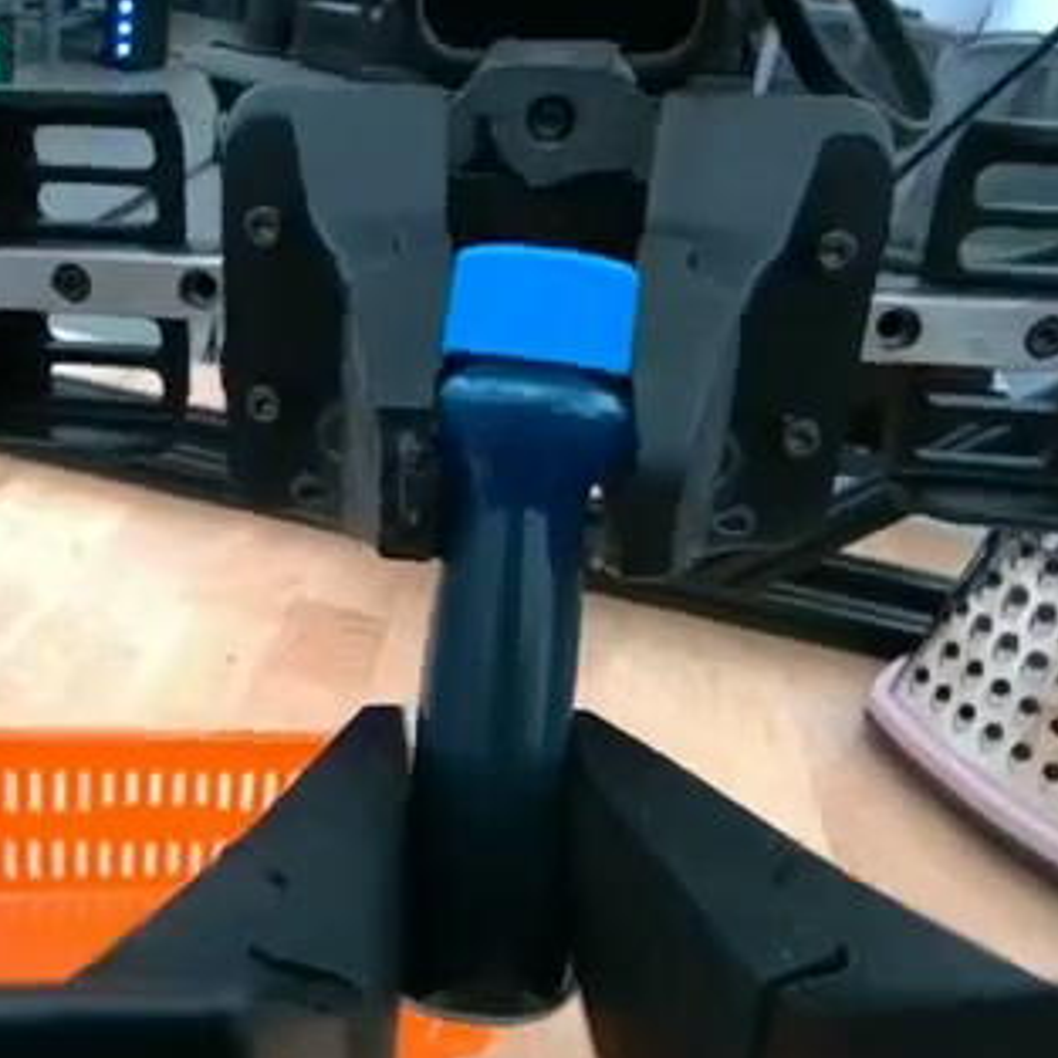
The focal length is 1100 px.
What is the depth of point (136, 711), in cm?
42.3
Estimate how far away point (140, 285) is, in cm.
16.8
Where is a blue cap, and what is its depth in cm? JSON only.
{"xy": [539, 302], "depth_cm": 9.9}
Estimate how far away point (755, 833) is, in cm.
7.7
